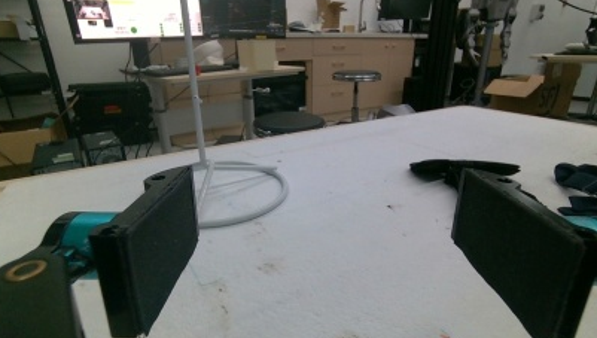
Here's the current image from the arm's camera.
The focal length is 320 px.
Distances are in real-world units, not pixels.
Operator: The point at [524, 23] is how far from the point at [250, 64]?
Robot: The segment joining the point at [250, 64] and the point at [524, 23] has a length of 438 centimeters.
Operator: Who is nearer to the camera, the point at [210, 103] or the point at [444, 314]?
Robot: From the camera's viewpoint, the closer of the point at [210, 103] and the point at [444, 314] is the point at [444, 314].
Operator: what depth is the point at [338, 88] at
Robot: From where the picture was taken, the point at [338, 88] is about 310 centimeters away.
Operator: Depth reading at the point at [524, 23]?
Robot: The range from the camera to the point at [524, 23] is 423 centimeters.
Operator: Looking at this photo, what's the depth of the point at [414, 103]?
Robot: From where the picture was taken, the point at [414, 103] is about 320 centimeters away.
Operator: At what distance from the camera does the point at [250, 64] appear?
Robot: The camera is separated from the point at [250, 64] by 157 centimeters.
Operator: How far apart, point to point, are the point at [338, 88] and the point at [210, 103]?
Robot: Between the point at [338, 88] and the point at [210, 103], the distance is 154 centimeters.
